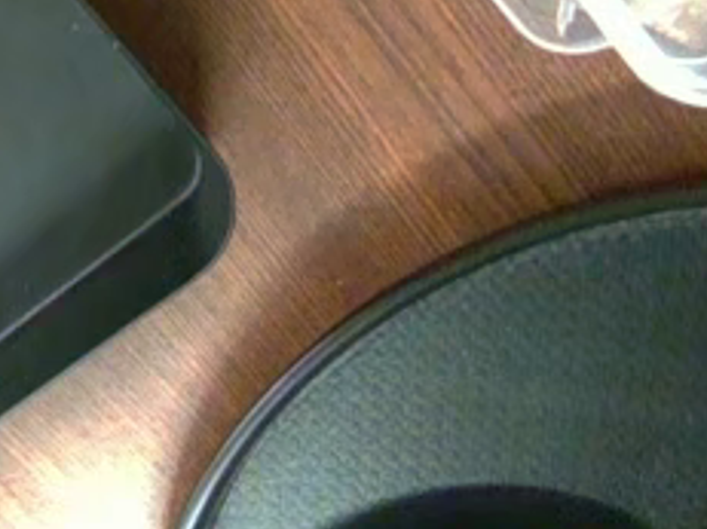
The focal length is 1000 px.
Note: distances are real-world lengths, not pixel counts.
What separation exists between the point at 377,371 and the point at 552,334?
5.7 cm

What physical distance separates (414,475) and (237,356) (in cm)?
7.6

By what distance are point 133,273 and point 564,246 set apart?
13.4 centimetres

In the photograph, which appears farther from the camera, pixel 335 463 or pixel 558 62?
pixel 335 463

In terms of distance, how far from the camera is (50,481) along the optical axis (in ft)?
1.118

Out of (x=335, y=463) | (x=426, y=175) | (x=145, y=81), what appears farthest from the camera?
(x=335, y=463)

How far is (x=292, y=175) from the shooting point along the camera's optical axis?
310mm

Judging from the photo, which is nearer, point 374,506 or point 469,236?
point 469,236

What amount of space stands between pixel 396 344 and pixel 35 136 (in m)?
0.134

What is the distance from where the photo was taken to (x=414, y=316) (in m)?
0.329

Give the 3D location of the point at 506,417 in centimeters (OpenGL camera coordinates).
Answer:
(4.9, -5.1, -34.9)

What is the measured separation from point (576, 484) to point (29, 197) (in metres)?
0.211

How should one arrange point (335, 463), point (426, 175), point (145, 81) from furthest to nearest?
point (335, 463) → point (426, 175) → point (145, 81)

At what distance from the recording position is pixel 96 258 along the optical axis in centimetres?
30.9

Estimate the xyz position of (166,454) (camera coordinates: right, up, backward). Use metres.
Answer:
(-0.065, -0.066, -0.342)

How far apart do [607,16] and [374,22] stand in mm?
107

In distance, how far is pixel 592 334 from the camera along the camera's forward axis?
34.1 centimetres

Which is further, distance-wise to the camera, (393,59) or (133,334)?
(133,334)

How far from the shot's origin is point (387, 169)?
31.3cm

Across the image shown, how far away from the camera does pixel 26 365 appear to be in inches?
12.29

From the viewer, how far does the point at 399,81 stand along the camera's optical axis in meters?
0.303

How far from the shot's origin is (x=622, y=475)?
0.364m

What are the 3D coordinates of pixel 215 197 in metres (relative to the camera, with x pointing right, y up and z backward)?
(-0.042, 0.020, -0.301)
